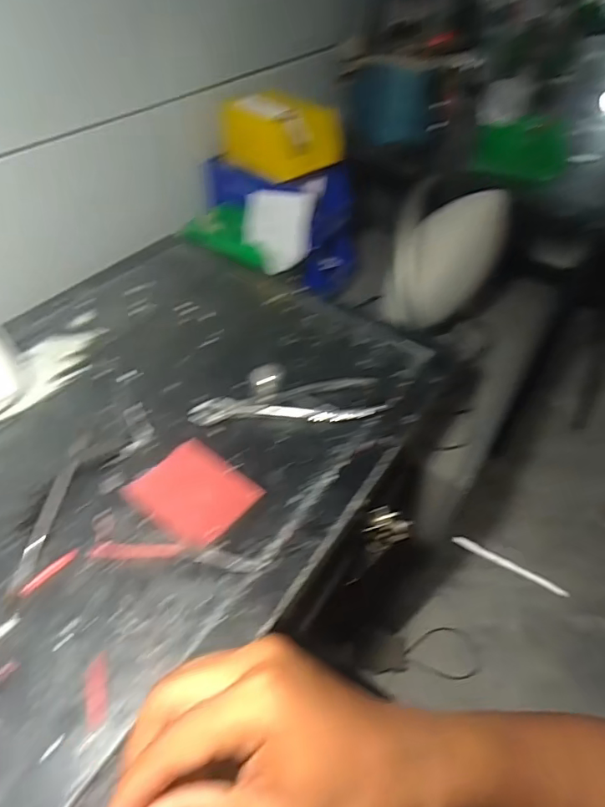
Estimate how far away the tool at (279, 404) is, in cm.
54.3
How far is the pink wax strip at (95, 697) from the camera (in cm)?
35.0
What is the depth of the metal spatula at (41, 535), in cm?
42.9
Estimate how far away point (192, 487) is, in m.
0.46
